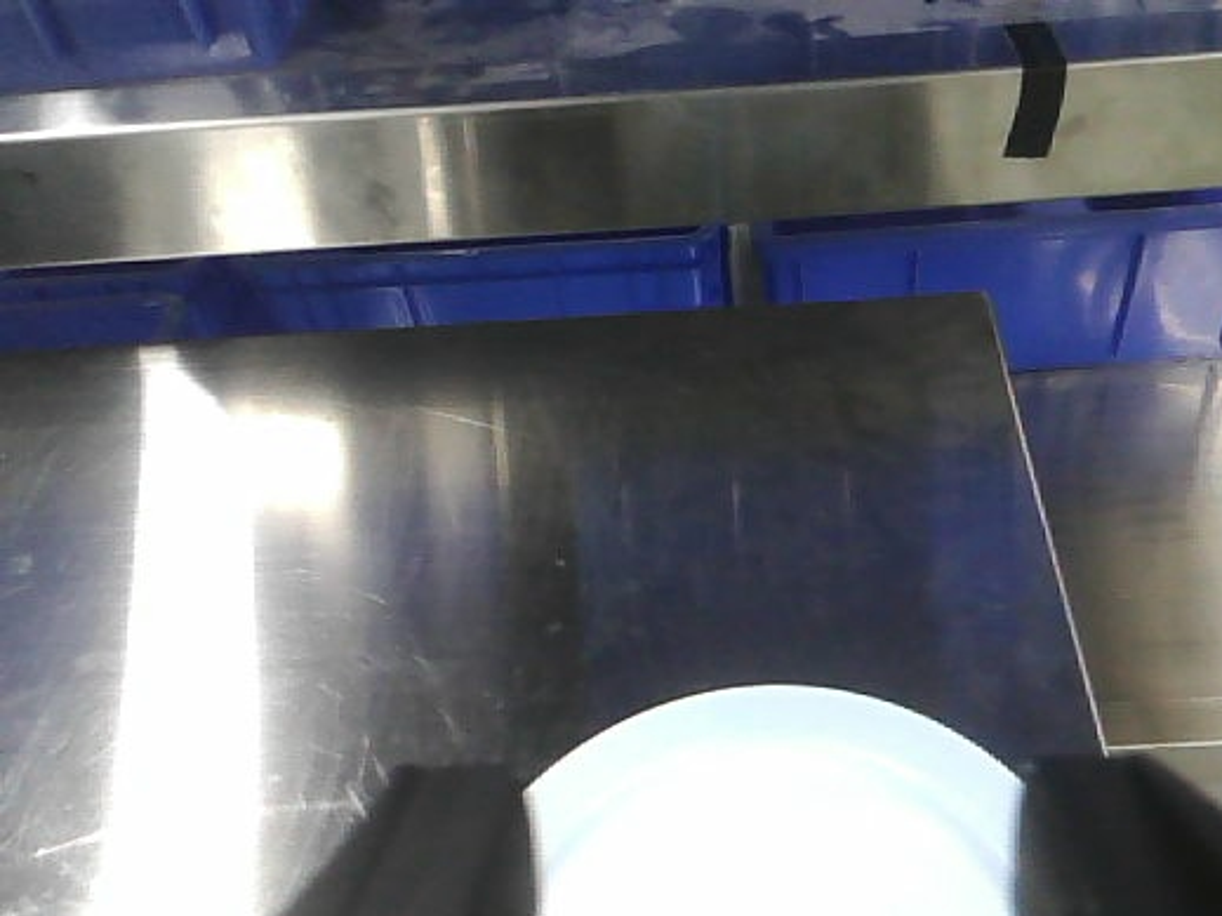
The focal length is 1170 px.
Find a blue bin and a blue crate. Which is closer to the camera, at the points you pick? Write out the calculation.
Blue bin: pixel (561, 276), depth ≈ 96.0 cm
Blue crate: pixel (1159, 276), depth ≈ 106.5 cm
Comparison: 96.0 < 106.5
Answer: blue bin
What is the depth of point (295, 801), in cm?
36.8
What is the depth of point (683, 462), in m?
0.463
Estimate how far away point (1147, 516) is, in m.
1.000
